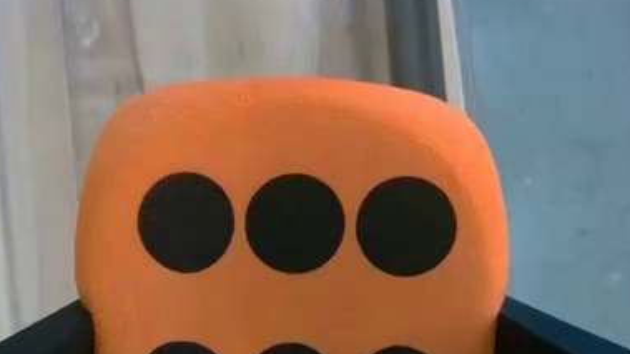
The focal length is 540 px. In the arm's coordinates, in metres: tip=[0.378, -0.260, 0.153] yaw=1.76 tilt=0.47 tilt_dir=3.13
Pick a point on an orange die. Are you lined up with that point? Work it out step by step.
Orange die: pixel (293, 296)
Spot straight below the gripper: (298, 322)
Gap right in the picture ≈ -0.005 m
Gap up in the picture ≈ 0.005 m
Picture right, in the arm's axes = (cos(yaw), sin(yaw)) = (cos(1.76), sin(1.76)) = (-0.188, 0.982)
Picture up, in the arm's axes = (-sin(yaw), cos(yaw)) = (-0.982, -0.188)
Move = gap right × picture right + gap up × picture up = -0.005 × (-0.188, 0.982) + 0.005 × (-0.982, -0.188) = (-0.004, -0.006) m
New position = tip + move = (0.378, -0.260) + (-0.004, -0.006) = (0.374, -0.266) m
Distance to move = √((-0.004)² + (-0.006)²) = 0.007 m
Lined up (within 0.02 m)? 0.007 < 0.02, so yes
